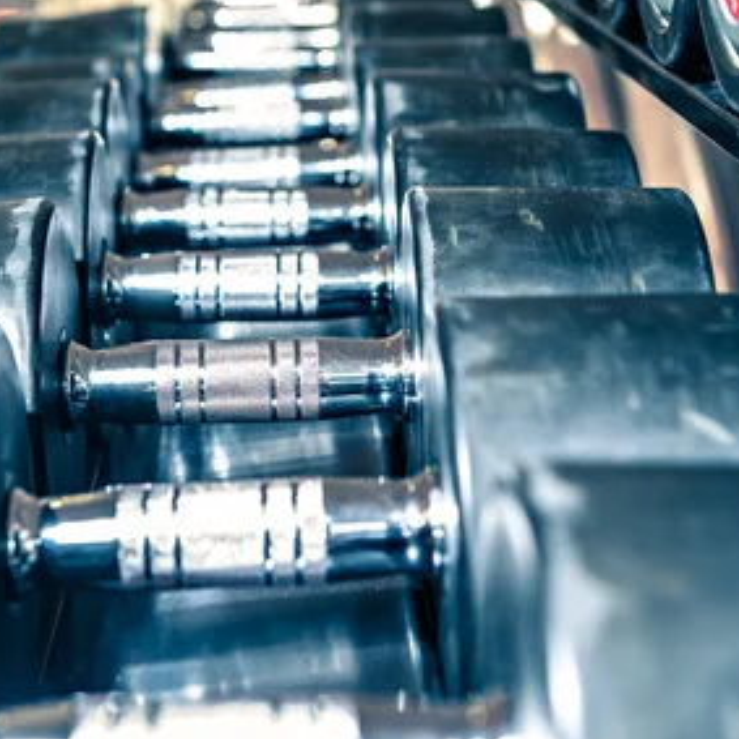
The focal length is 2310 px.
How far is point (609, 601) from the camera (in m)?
0.582
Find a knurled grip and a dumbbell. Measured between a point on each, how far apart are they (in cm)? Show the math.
Knurled grip: at (238, 379), depth: about 81.7 cm
Dumbbell: at (173, 372), depth: about 81.6 cm
Difference across the image: about 2.3 cm
Depth difference = 81.7 - 81.6 = 0.1 cm
Total distance = sqrt(difference across the image^2 + depth difference^2) = sqrt(2.3^2 + 0.1^2) = 2.3 cm
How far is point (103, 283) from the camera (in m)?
0.916
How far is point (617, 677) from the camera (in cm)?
57.6
